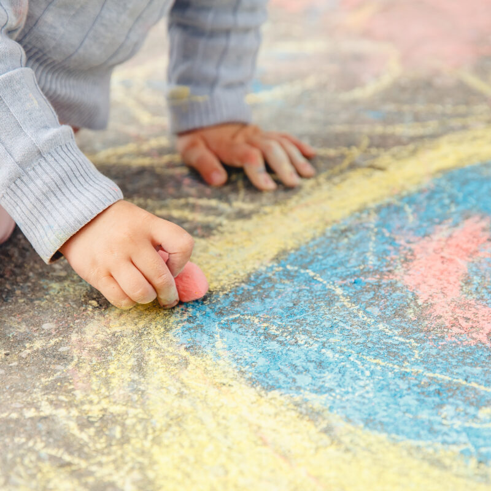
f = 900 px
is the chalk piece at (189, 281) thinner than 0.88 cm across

Nope.

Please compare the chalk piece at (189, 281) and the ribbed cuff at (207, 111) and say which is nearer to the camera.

The chalk piece.

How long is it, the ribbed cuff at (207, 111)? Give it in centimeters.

6.9 cm.

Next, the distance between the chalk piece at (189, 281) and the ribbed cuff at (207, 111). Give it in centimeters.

23.8 cm.

